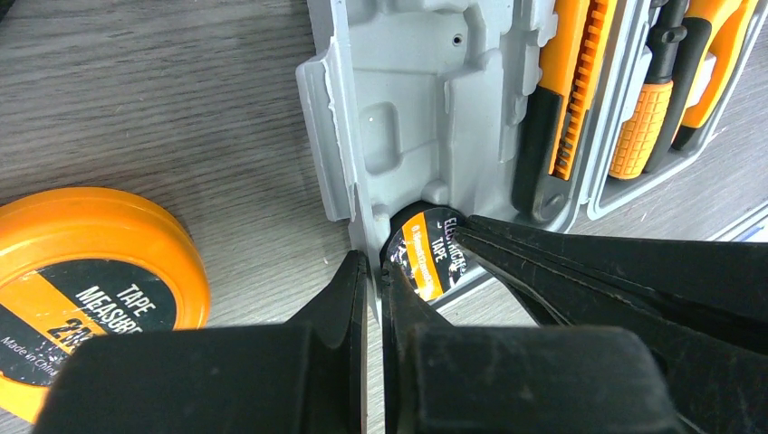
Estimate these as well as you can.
Compared with the fingertips, the orange tape measure seen at (87, 271) sits off to the side by 2.7 in left.
Along where the gripper points, the separation between its tips and the screwdriver seen at (645, 122) is 3.2 in.
Ignoring sideways offset, the grey case seen at (426, 99) is ahead of the fingertips along the tool axis by 1.4 in.
Laterally, the tape roll seen at (424, 256) lies away from the gripper tips by 0.8 in right.
The off-center distance of the screwdriver seen at (645, 122) from the gripper centerline is 5.4 in right.
Compared with the fingertips, the grey case seen at (426, 99) sits off to the side by 0.7 in right.
